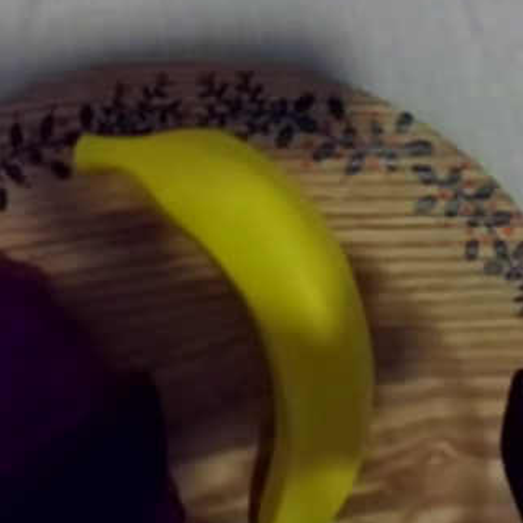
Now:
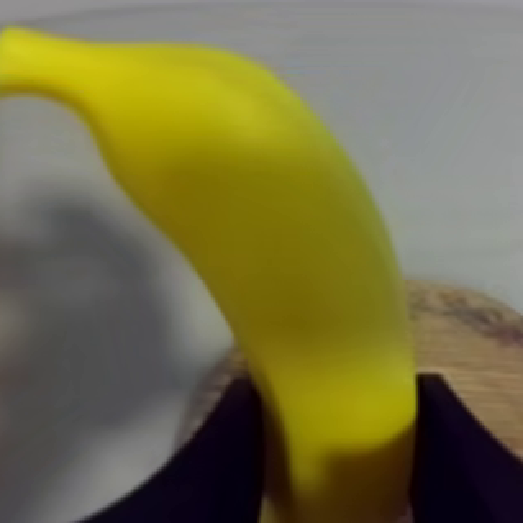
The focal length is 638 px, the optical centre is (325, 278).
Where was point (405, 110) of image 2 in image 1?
out of view
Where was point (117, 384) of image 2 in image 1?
out of view
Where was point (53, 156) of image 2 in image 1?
out of view
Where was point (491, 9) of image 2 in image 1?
out of view
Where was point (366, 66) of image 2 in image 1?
out of view
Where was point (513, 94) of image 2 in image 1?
out of view
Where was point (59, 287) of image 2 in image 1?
out of view
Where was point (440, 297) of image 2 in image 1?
[203, 80]
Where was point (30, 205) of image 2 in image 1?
out of view
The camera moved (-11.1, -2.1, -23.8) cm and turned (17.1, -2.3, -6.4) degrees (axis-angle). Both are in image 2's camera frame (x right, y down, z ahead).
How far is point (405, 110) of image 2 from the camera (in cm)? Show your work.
Match in image 1: out of view, so can't triangulate
Depth by eye: about 49.5 cm
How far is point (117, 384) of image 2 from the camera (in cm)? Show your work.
Match in image 1: out of view, so can't triangulate
Depth by eye: about 42.0 cm
